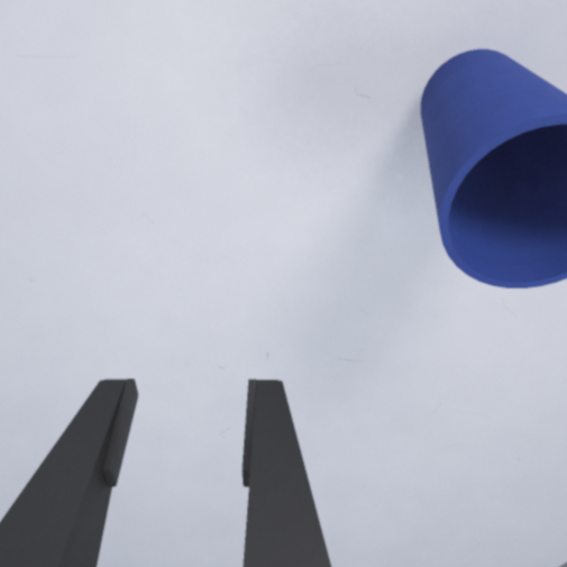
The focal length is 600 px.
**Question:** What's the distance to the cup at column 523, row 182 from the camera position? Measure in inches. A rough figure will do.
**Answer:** It's about 10 inches away.

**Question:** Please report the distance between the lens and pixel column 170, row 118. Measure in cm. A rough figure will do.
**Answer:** The depth is 27 centimeters.

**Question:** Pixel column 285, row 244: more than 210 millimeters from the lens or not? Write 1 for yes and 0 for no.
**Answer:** 1

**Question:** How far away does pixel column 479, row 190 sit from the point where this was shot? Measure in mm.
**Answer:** Depth: 251 millimeters.

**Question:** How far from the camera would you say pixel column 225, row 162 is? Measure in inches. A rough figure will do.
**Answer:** 11 inches or so.

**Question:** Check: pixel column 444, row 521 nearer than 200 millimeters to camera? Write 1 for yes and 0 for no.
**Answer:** 0

